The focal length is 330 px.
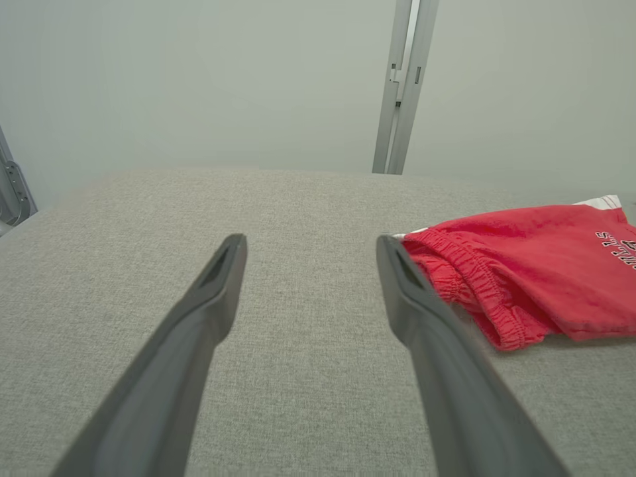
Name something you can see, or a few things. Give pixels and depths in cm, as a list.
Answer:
- shorts (560,272): 24.3 cm

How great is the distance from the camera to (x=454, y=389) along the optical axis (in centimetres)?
6.6

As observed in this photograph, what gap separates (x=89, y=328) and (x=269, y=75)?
2.151ft

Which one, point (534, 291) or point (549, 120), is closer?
point (534, 291)

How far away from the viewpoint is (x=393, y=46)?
26.83 inches

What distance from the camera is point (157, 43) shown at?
676 mm

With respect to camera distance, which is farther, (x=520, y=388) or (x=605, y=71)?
(x=605, y=71)

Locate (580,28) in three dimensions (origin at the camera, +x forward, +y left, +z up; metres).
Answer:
(0.649, -0.545, 0.434)

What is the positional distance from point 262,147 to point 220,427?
71.2 cm

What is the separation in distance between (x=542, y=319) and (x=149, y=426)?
265 mm

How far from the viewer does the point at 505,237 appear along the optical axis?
302 mm

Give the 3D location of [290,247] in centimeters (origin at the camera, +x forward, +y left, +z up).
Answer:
(32.2, 2.7, -0.8)

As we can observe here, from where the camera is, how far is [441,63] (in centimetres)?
69.2

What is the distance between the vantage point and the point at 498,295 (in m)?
0.236

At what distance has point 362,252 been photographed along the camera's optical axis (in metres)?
0.320

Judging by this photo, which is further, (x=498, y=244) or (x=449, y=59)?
(x=449, y=59)

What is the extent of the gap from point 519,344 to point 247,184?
0.355 meters

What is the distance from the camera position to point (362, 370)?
225 mm
